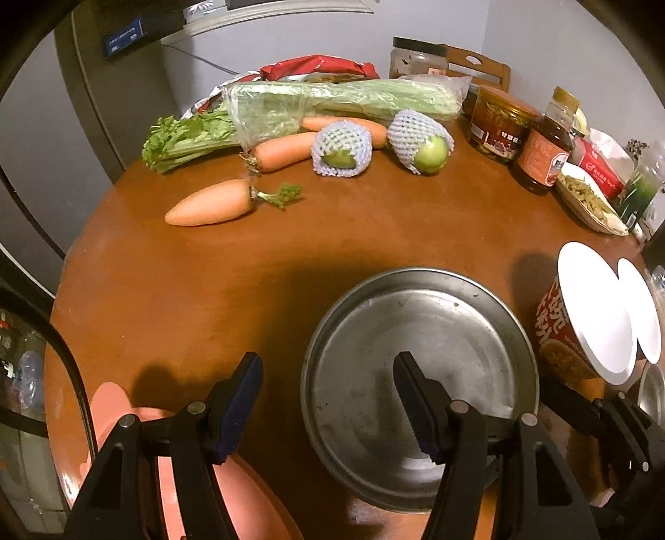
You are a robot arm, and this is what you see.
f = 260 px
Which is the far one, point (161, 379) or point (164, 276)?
Point (164, 276)

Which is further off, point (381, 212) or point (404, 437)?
Point (381, 212)

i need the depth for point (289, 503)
Around 0.101 m

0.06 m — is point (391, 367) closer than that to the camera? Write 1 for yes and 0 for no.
0

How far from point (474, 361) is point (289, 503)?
Around 0.137 m

